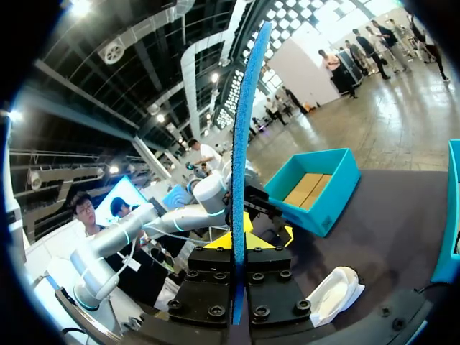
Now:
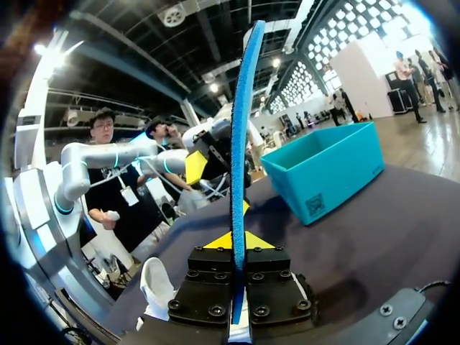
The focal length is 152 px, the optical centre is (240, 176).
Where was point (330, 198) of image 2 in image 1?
[334, 214]
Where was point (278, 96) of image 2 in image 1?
[222, 109]
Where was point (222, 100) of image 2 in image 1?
[170, 129]
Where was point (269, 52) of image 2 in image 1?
[207, 69]
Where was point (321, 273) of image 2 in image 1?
[350, 260]
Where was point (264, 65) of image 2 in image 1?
[204, 82]
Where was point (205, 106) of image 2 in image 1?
[156, 138]
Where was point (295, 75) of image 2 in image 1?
[235, 85]
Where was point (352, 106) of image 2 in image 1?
[298, 100]
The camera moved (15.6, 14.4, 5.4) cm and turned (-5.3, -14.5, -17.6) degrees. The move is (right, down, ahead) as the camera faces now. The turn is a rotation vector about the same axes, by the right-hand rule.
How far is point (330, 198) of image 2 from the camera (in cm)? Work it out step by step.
Match in image 1: (334, 214)
Lens distortion: too large to triangulate
Depth by eye ≈ 29.4 cm
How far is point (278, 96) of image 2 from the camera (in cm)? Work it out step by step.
Match in image 1: (222, 109)
Lens distortion: too large to triangulate
Depth by eye ≈ 687.7 cm
